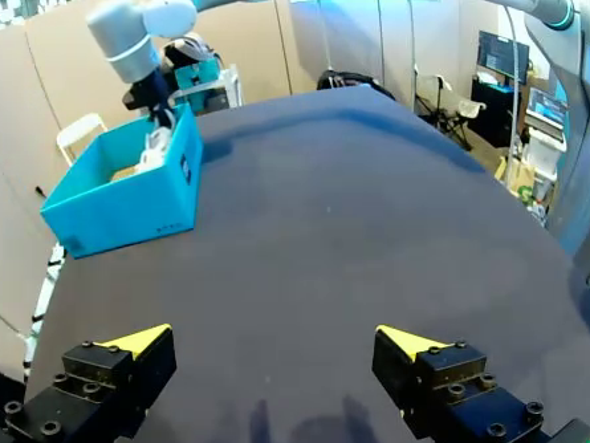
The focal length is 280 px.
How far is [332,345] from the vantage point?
0.307 m

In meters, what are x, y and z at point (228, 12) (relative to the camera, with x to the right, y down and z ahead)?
(-0.498, -1.683, 1.750)

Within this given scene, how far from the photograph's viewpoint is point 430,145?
627 mm

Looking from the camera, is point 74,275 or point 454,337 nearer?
point 454,337

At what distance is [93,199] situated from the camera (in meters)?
0.393

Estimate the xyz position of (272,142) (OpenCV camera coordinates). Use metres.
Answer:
(-0.057, -0.205, 0.708)

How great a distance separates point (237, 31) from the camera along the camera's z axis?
1.869 meters

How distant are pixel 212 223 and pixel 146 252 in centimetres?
13.7

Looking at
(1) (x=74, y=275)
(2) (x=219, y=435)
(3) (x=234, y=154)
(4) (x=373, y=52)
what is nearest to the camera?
(2) (x=219, y=435)

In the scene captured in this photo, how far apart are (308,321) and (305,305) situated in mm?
24

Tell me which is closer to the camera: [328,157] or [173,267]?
[173,267]

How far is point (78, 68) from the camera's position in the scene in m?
1.630

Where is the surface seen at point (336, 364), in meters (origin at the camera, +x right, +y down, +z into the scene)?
(0.049, 0.162, 0.289)

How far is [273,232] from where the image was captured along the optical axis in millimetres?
461

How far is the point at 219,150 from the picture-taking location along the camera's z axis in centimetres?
71.7

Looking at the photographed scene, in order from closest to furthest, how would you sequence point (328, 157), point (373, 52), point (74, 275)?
point (74, 275) < point (328, 157) < point (373, 52)

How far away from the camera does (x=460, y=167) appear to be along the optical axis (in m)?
0.544

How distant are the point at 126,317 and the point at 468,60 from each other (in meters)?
2.925

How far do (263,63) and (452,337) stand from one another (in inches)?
93.12

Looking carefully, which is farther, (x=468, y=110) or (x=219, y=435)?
(x=468, y=110)

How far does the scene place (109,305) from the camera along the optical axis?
14.66 inches

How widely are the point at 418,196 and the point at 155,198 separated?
1.531ft

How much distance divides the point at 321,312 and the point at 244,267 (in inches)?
5.45
